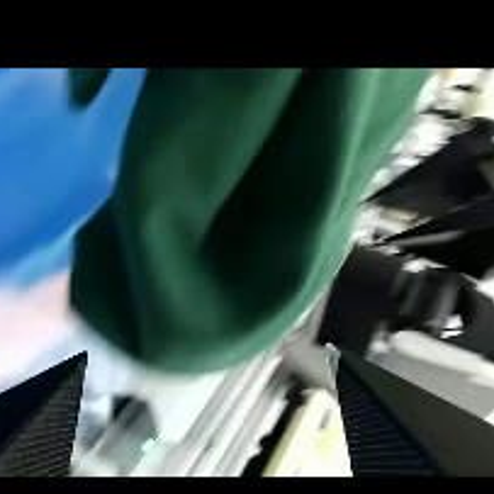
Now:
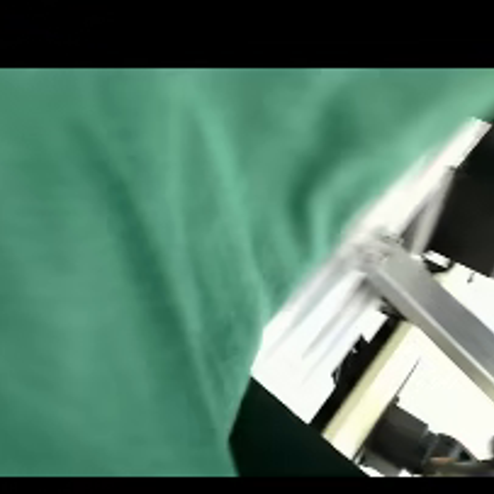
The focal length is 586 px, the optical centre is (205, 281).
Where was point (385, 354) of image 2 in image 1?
[290, 437]
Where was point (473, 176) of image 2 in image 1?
[348, 289]
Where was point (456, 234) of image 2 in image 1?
[339, 333]
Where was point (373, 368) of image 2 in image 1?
[282, 450]
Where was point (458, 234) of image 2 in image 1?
[341, 333]
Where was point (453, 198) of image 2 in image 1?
[335, 305]
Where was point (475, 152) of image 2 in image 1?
[348, 272]
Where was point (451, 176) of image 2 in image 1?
[333, 289]
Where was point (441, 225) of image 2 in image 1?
[328, 326]
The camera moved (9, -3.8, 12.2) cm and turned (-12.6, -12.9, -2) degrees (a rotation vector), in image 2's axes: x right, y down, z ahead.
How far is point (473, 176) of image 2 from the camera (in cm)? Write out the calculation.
Same point in image 1: (348, 289)
Lens distortion: small
Corrected for the turn = (348, 289) rotated by (12.6, 12.9, 2) degrees = (506, 161)
Shift in x = 506 − 473 = 33 px
Pixels from centre = 506 − 205 = 301 px
Depth = (focal length × move right − pixels from centre × move ahead) / shift = (586 × 9 − 301 × 12.2) / 33 = (5274 − 3672.2) / 33 = 1601.8 / 33 = 48.5 cm
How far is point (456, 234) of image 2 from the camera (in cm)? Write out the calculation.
Same point in image 1: (339, 333)
Lens distortion: small
Corrected for the turn = (339, 333) rotated by (12.6, 12.9, 2) degrees = (490, 209)
Shift in x = 490 − 456 = 34 px
Pixels from centre = 490 − 205 = 285 px
Depth = (focal length × move right − pixels from centre × move ahead) / shift = (586 × 9 − 285 × 12.2) / 34 = (5274 − 3477) / 34 = 1797 / 34 = 52.9 cm
